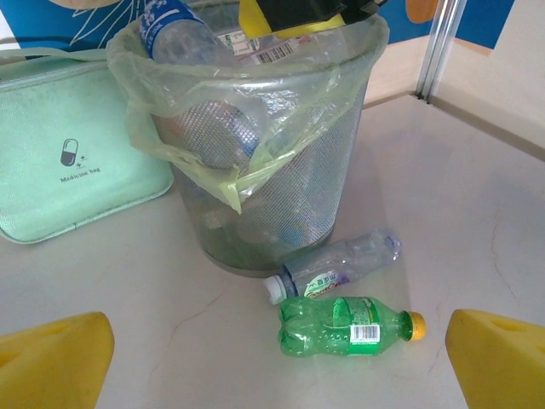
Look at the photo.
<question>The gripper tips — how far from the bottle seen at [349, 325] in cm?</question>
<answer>27.2 cm</answer>
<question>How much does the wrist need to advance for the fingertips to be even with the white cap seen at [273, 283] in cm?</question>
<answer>24.6 cm</answer>
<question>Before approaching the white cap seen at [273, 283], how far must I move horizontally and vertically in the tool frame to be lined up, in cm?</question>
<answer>0.2 cm left and 18.3 cm down</answer>
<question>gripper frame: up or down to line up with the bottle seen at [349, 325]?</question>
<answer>down</answer>
